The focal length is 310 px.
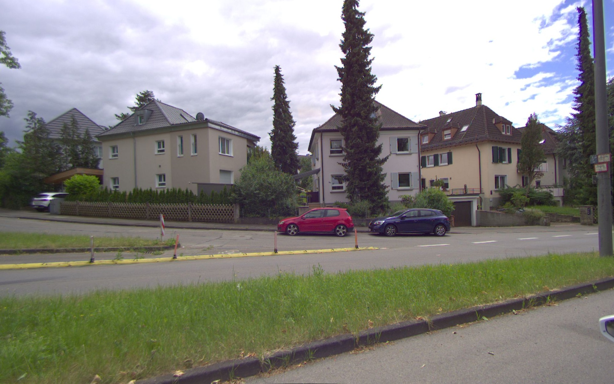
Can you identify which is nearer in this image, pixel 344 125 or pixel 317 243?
pixel 317 243

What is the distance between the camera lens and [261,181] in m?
21.3

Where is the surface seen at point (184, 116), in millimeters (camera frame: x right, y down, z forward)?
(-12575, -7511, 31758)

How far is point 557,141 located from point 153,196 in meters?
44.0

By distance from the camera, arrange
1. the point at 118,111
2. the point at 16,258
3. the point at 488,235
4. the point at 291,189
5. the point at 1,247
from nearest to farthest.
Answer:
the point at 16,258, the point at 1,247, the point at 488,235, the point at 291,189, the point at 118,111

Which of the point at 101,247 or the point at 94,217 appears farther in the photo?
the point at 94,217

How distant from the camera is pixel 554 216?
2669cm

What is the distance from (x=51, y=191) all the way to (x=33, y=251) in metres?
22.2

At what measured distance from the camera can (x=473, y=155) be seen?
33.0 meters

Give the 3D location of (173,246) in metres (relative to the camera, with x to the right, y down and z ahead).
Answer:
(-4.84, 1.79, 11.19)

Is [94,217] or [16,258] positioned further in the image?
[94,217]

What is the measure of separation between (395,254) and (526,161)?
1048 inches

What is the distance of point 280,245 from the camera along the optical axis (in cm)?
1178

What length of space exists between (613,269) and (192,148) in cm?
2623

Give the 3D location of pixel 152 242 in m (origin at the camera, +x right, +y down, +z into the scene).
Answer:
(-5.55, 1.62, 11.12)

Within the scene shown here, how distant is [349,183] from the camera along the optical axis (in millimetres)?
22514

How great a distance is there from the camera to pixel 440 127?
122 ft

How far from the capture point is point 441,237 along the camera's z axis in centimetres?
1425

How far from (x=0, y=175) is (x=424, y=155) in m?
43.4

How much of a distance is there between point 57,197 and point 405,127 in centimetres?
2818

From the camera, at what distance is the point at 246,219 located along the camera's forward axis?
68.0 feet

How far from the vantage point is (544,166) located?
35.4 metres

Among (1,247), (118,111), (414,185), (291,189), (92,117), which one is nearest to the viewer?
(1,247)
